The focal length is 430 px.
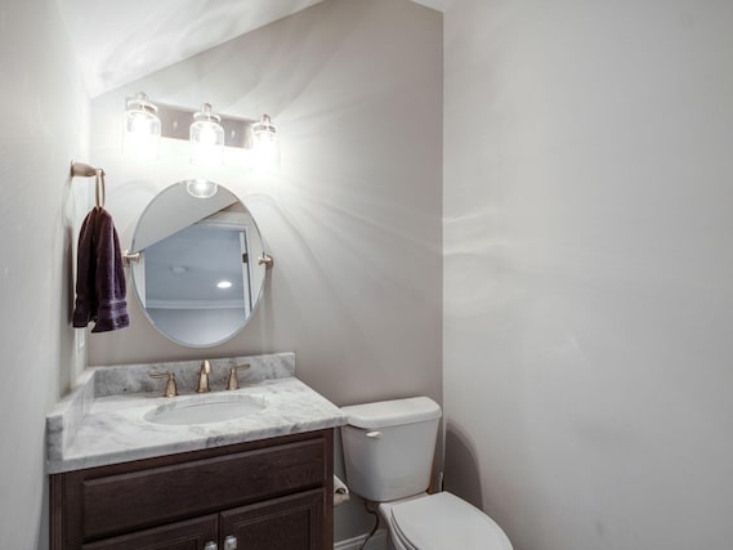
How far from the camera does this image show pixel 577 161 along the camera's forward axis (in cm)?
148

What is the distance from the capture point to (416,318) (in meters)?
2.10

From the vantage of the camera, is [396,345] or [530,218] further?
[396,345]

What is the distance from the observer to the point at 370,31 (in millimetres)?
1991

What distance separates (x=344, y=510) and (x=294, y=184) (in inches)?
57.3

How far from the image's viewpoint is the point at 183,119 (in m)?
1.63

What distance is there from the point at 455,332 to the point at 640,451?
912 millimetres

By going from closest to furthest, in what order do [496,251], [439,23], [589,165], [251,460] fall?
[251,460]
[589,165]
[496,251]
[439,23]

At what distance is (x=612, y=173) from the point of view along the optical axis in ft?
4.48

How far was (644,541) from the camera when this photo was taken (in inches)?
49.7

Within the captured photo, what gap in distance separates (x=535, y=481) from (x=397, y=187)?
4.47ft

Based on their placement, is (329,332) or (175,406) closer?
(175,406)

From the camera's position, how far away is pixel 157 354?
158cm

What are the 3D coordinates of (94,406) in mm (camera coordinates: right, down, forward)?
(-888, 429, 1359)

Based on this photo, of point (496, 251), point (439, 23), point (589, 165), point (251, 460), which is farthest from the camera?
point (439, 23)

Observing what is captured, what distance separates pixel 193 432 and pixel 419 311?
1.23m

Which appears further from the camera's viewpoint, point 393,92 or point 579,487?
point 393,92

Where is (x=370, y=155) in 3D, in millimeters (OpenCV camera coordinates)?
(16, -559, 1985)

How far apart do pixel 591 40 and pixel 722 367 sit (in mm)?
1078

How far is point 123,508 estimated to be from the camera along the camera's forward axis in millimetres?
1050

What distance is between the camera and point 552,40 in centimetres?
158

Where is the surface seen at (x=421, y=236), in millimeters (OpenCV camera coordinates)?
(271, -191, 2108)

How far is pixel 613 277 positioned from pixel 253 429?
3.88 feet
